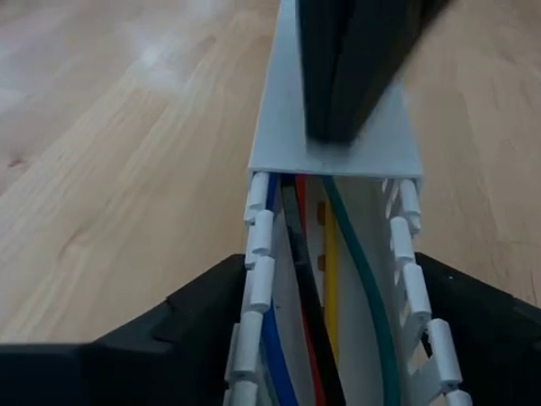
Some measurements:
The white cover @ (336, 158) is how far from the camera?
1: 39 millimeters
2: 154 millimeters
3: 97 millimeters
4: 61 millimeters
3
Of the two, the spot at pixel (83, 277) and the spot at pixel (475, 123), which is closest to the camera?
1: the spot at pixel (83, 277)
2: the spot at pixel (475, 123)
1
What's the range from the camera to the spot at pixel (23, 340)?
1: 121 millimeters
2: 58 millimeters
1
depth of the spot at pixel (268, 355)
1: 155 millimeters
2: 97 millimeters
3: 248 millimeters
2
Estimate how far from the lens the spot at pixel (176, 195) is.
1: 89 millimeters
2: 163 millimeters
2
